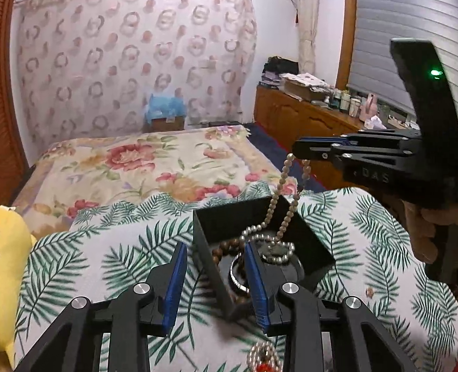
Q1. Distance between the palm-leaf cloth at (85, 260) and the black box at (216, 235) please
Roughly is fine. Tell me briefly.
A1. Straight-line distance, the palm-leaf cloth at (85, 260) to the black box at (216, 235): 19 cm.

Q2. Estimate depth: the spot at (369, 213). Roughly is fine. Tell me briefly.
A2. In camera coordinates, the spot at (369, 213) has a depth of 38 cm.

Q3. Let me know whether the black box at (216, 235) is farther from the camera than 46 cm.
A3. no

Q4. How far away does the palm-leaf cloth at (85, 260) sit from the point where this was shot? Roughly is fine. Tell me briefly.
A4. Looking through the camera, the palm-leaf cloth at (85, 260) is about 22 cm away.

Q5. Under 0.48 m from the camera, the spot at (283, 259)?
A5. yes

